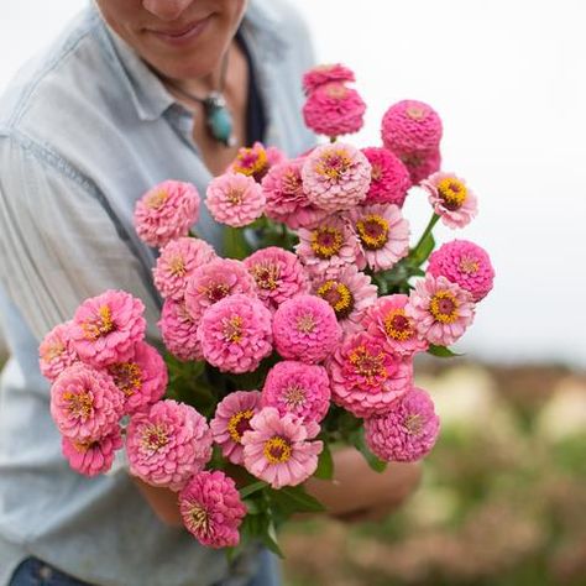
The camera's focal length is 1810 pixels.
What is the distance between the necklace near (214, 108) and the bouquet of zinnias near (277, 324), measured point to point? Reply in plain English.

My estimate is 1.4 feet.

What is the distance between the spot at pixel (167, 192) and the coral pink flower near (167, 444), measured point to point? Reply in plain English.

My estimate is 0.7 feet.

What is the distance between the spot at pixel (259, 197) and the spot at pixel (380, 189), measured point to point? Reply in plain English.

My estimate is 0.3 feet.

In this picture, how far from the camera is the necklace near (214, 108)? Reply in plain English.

About 5.7 feet.

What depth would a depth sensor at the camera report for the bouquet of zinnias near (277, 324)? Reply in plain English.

Looks like 4.5 feet.

